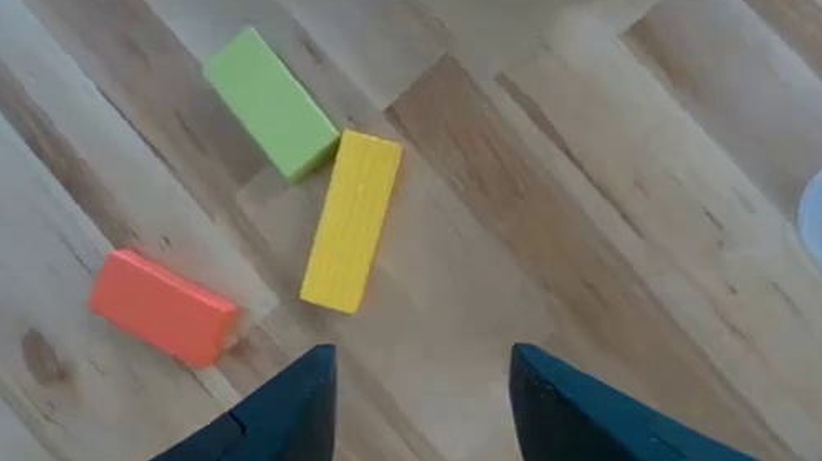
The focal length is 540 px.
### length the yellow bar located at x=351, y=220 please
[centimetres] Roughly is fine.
Around 7cm long.

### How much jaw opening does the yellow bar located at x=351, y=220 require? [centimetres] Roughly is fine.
It's about 3cm across.

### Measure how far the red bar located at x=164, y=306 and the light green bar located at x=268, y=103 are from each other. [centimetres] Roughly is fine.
roughly 10cm

